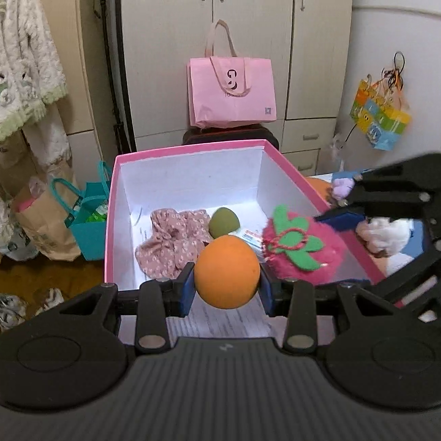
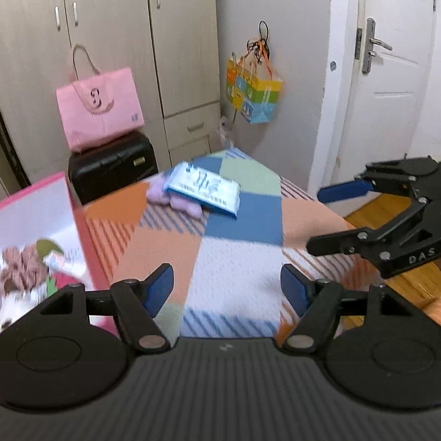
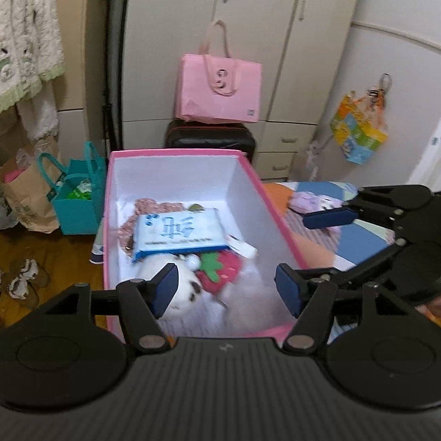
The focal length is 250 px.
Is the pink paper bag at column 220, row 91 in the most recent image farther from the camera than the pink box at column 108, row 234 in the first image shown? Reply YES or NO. YES
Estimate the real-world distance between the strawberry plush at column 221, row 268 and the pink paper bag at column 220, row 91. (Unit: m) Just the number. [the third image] 0.782
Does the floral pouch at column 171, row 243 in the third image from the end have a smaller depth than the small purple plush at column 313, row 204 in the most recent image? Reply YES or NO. YES
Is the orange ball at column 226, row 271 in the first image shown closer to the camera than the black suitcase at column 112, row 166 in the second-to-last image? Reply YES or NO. YES
